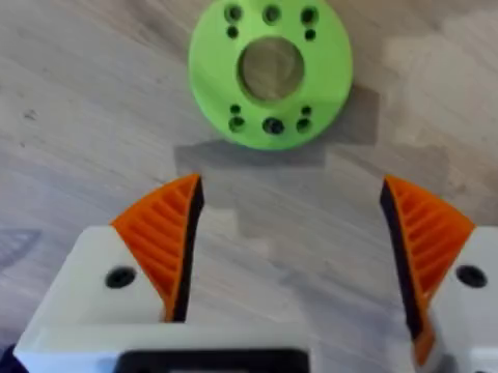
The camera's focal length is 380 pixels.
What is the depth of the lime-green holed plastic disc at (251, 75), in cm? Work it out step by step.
Physical size ≈ 9.1 cm
Edges: (190, 75), (352, 75)
Size in pixels = 352 - 190 = 162 px
Distance = focal length · physical size / size in pixels = 380 · 9.1 / 162 = 21.3 cm
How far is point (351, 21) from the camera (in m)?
0.221
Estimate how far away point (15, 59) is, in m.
0.220
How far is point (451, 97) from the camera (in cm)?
24.3
